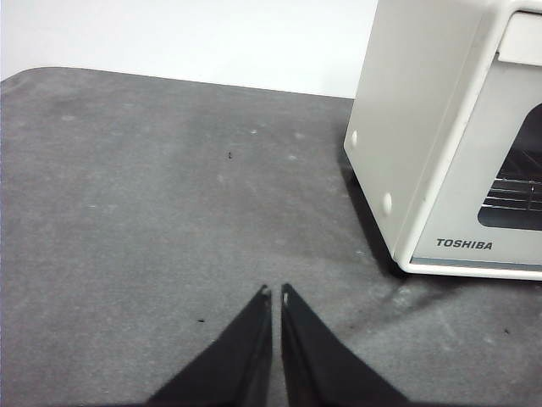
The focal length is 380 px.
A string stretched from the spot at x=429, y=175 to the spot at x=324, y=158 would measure 9.8 in.
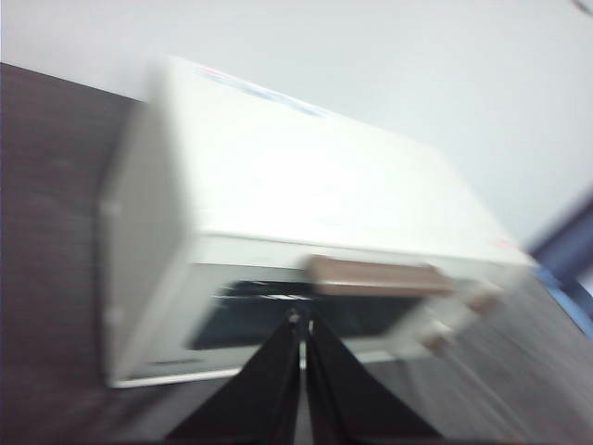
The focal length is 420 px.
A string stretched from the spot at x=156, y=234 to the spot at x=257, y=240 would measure 3.1 in.
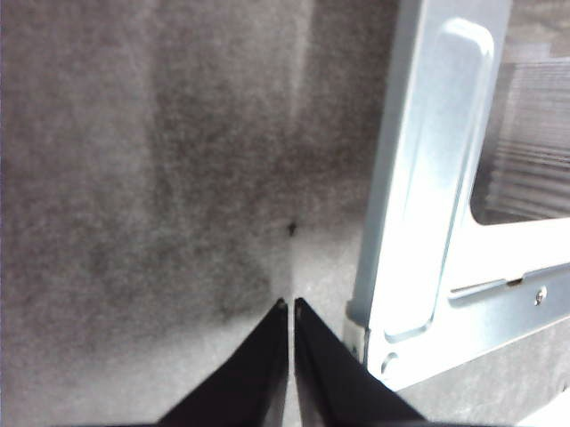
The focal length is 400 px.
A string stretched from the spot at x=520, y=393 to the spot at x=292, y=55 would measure 11.0 in.
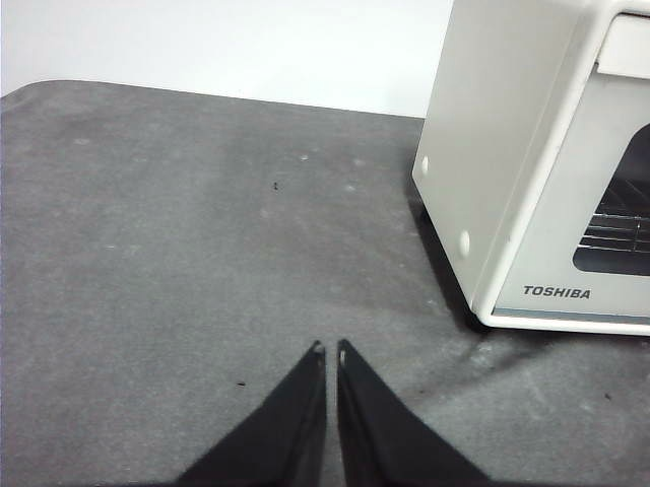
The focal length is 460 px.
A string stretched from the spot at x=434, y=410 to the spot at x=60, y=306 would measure 9.1 in.
